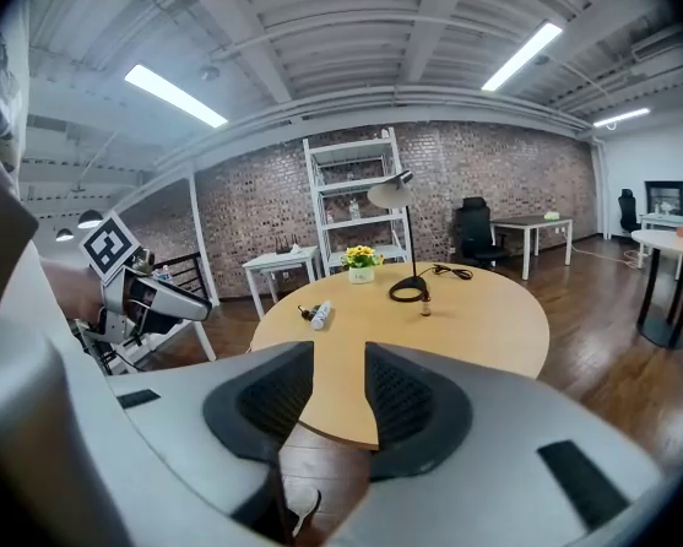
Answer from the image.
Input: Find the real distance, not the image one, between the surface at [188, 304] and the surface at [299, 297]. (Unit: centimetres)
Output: They're about 66.8 cm apart.
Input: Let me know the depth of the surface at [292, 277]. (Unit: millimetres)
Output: Depth: 2874 mm.
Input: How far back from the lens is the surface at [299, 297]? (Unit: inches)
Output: Approximately 34.1 in.
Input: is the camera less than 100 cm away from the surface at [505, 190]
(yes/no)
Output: no
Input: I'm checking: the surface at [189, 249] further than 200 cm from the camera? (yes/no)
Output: yes
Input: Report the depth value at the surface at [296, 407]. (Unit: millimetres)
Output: I'd say 87 mm.
